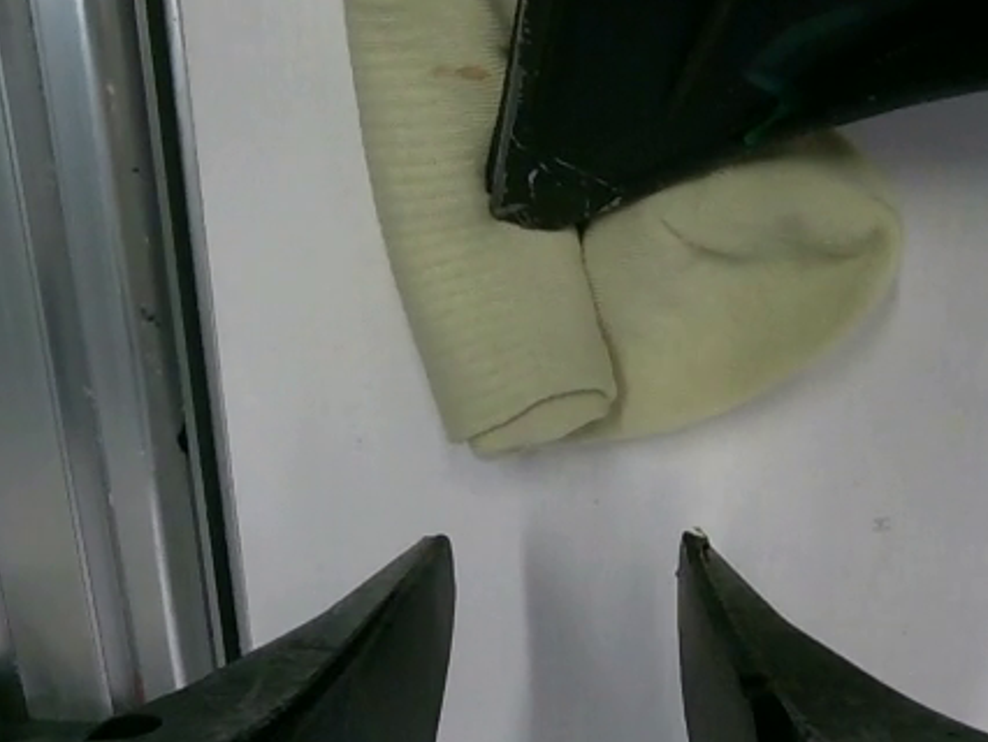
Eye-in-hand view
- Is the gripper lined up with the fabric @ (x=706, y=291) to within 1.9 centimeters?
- no
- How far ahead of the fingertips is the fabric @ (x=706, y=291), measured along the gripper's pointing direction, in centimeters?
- 4.5 centimeters
